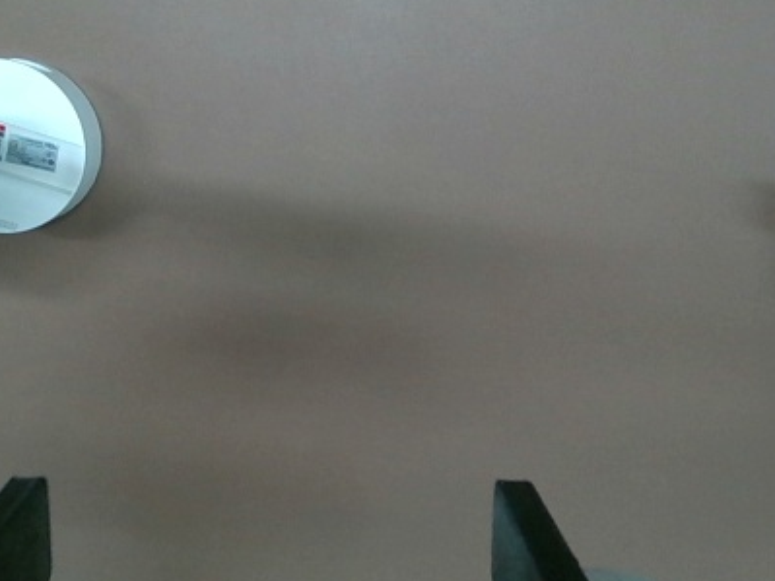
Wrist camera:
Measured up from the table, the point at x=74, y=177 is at 26 mm.
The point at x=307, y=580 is 0 mm above the table.
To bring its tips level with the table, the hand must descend 379 mm.
